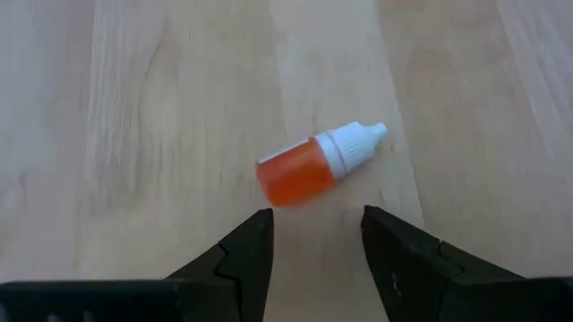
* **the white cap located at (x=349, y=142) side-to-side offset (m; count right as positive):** 0.012
